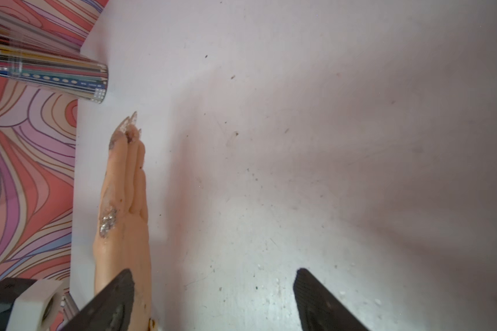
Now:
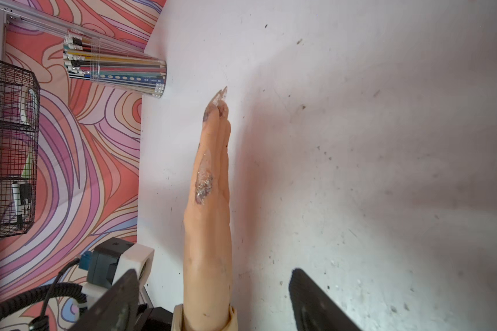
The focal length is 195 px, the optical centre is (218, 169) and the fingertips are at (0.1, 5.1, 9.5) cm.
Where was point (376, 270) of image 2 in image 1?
[288, 269]
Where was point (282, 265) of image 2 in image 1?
[221, 272]
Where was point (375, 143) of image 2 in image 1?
[286, 169]
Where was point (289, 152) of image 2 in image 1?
[226, 172]
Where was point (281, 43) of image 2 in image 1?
[219, 75]
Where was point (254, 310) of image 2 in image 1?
[197, 317]
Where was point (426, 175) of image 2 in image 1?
[316, 195]
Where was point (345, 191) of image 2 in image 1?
[267, 207]
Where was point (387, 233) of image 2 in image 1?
[294, 240]
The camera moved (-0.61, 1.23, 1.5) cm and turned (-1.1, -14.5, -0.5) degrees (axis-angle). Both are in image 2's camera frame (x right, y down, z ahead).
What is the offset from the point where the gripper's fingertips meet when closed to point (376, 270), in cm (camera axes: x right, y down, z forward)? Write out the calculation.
In image 1: (288, 269)
Lens distortion: small
With the camera's turn undone = (288, 269) rotated by (1.1, 14.5, 0.5) degrees = (349, 278)
Disparity in x = 349 - 376 = -27 px
Pixels from centre = 349 - 218 = 131 px
Depth = (focal length * move right - pixels from centre * move ahead) / disparity = (195 * (-0.61) - 131 * 1.5) / (-27) = (-118.95 - 196.5) / (-27) = -315.45 / (-27) = 11.7 cm
Right of the camera ~ 9.5 cm
Down from the camera ~ 5.7 cm
From the fingertips = (right, down, depth) - fingertips = (9.5, 5.7, 11.7) - (0.1, 5.1, 9.5) = (9.4, 0.6, 2.2) cm
Is that point where the fingertips would close? no
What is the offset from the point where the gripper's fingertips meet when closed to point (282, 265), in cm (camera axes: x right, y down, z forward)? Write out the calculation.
In image 1: (221, 272)
Lens distortion: small
With the camera's turn undone = (221, 272) rotated by (1.1, 14.5, 0.5) degrees = (270, 271)
Disparity in x = 270 - 282 = -12 px
Pixels from centre = 270 - 218 = 52 px
Depth = (focal length * move right - pixels from centre * move ahead) / disparity = (195 * (-0.61) - 52 * 1.5) / (-12) = (-118.95 - 78) / (-12) = -196.95 / (-12) = 16.4 cm
Right of the camera ~ 5.4 cm
Down from the camera ~ 7.6 cm
From the fingertips = (right, down, depth) - fingertips = (5.4, 7.6, 16.4) - (0.1, 5.1, 9.5) = (5.3, 2.5, 6.9) cm
Is that point where the fingertips would close? no
